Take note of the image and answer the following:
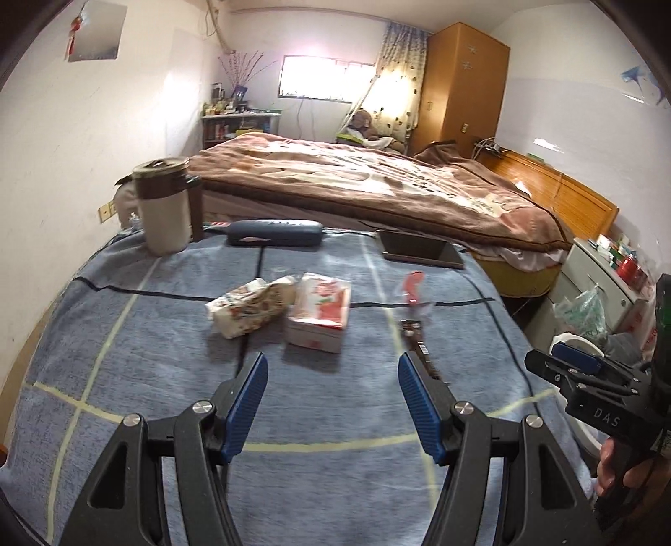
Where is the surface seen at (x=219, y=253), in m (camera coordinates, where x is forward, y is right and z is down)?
(0.338, -0.158, -0.052)

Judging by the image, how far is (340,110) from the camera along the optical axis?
225.9 cm

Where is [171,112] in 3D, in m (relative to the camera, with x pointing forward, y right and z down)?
(1.336, -1.228, -1.357)

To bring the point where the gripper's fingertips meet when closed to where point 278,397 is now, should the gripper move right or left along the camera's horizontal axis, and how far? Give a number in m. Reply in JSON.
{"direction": "left", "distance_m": 0.043}

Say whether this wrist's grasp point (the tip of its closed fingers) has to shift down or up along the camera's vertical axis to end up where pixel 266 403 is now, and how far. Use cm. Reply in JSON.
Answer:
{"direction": "down", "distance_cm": 5.7}

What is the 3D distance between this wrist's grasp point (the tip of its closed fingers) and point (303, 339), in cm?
10.8

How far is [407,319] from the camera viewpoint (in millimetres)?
290

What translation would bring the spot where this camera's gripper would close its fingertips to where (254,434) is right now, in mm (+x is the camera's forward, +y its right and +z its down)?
(38, -59, 74)

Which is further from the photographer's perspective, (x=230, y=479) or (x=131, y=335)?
(x=131, y=335)

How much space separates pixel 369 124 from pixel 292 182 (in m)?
2.006

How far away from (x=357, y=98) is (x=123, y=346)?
2.888m

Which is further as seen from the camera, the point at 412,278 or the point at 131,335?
the point at 412,278

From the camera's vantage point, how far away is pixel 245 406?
0.083m

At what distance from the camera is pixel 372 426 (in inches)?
7.37

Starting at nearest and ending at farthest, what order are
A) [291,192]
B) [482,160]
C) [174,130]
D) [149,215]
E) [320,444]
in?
[320,444], [149,215], [291,192], [174,130], [482,160]

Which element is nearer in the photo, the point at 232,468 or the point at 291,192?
the point at 232,468

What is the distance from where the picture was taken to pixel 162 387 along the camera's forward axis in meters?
0.178

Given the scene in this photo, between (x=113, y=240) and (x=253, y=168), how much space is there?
727mm

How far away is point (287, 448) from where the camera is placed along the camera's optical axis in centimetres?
16.3

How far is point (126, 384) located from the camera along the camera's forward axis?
0.167 meters

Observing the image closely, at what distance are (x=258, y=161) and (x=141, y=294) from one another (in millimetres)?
973

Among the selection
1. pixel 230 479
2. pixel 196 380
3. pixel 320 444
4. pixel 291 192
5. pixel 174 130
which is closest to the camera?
pixel 230 479

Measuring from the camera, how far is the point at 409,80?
194.6cm

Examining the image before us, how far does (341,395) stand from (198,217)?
28.4cm

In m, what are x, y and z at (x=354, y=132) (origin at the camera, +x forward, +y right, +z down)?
(2.254, 0.228, -1.590)

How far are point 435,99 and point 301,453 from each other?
2647 millimetres

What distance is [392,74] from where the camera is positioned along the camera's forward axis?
1927 millimetres
